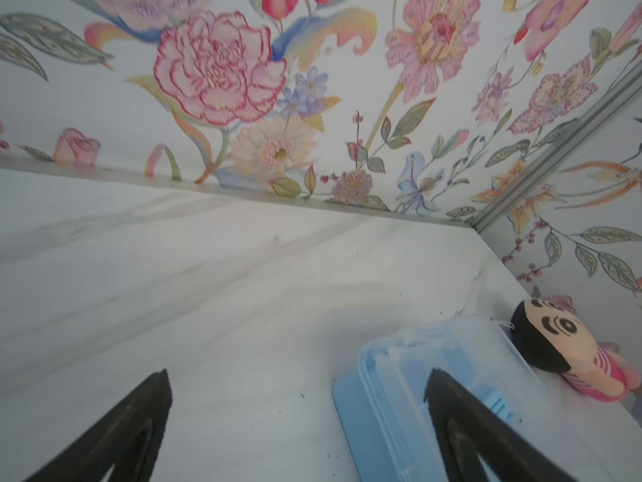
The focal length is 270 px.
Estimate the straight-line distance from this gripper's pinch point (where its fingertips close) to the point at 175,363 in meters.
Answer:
0.207

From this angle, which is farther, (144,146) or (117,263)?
(144,146)

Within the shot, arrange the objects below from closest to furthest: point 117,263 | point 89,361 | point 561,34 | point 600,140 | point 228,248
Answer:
point 89,361 → point 117,263 → point 228,248 → point 561,34 → point 600,140

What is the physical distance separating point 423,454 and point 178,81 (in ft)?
1.455

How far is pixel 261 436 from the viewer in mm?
244

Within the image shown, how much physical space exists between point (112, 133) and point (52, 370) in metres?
0.278

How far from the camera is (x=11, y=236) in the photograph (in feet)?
0.803

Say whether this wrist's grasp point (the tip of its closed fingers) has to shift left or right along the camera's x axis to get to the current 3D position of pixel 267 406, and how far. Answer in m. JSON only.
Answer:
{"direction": "left", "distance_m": 0.044}

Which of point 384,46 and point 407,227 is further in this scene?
point 407,227

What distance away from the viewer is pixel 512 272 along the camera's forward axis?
2.499 feet

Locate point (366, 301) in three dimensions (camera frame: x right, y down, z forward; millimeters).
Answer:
(65, 84, 411)

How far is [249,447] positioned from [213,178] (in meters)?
0.356

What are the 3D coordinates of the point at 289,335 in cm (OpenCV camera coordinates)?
(-3.8, 10.4, 31.8)

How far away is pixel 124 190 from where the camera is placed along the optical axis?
338mm

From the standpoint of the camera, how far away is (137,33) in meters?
0.277

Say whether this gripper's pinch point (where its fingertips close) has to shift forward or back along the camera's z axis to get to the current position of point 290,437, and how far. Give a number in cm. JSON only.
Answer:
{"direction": "forward", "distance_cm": 15.9}

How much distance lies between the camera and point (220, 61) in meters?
0.323

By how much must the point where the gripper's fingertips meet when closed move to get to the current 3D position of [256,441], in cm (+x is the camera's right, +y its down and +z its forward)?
(-5.0, 11.7, 14.5)

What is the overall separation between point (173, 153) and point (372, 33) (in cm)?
32.1

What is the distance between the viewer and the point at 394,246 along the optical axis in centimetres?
54.1

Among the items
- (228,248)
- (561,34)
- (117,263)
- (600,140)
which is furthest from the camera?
(600,140)

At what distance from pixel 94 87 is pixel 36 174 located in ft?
0.395

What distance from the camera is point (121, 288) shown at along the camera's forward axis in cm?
26.3

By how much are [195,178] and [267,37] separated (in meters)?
0.223

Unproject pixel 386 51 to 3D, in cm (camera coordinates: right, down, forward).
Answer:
(9.1, -25.2, 38.6)

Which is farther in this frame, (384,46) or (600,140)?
(600,140)

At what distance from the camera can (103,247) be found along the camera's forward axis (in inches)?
11.03
